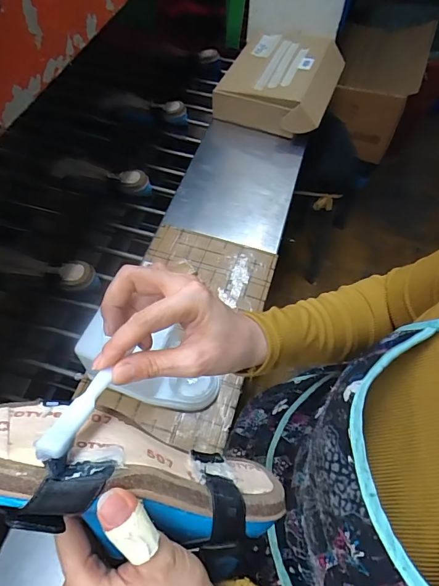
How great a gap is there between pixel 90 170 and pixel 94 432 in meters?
0.722

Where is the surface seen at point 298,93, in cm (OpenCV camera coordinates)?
(17.9, -45.4, 89.4)

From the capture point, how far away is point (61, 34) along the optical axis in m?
0.388

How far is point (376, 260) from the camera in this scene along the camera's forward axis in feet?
6.518

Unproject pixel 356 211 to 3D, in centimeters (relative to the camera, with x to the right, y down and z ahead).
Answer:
(66.7, -39.9, 191.8)

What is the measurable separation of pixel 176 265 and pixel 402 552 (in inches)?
21.48

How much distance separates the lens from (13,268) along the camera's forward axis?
0.704m

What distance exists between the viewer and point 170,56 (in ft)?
3.822

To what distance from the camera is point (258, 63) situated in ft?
3.309

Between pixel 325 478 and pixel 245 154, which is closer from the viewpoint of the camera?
pixel 325 478

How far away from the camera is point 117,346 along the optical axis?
24.8 cm

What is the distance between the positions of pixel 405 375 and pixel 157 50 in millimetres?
1196

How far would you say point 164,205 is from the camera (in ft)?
3.081

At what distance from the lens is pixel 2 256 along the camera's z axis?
71.6cm

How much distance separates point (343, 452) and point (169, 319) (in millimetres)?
129

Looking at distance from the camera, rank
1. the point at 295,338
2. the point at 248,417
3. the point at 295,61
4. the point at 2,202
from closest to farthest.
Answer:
1. the point at 295,338
2. the point at 248,417
3. the point at 2,202
4. the point at 295,61

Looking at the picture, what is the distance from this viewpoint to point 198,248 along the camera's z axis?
74.6cm

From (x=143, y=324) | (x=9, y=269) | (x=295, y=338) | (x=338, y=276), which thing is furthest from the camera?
(x=338, y=276)

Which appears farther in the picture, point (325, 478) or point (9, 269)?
point (9, 269)

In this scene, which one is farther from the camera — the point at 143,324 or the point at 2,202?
the point at 2,202

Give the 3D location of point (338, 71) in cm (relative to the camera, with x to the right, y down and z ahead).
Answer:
(32.7, -61.0, 108.1)

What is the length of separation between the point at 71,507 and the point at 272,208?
27.94 inches

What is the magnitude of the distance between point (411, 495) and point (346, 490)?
0.147ft
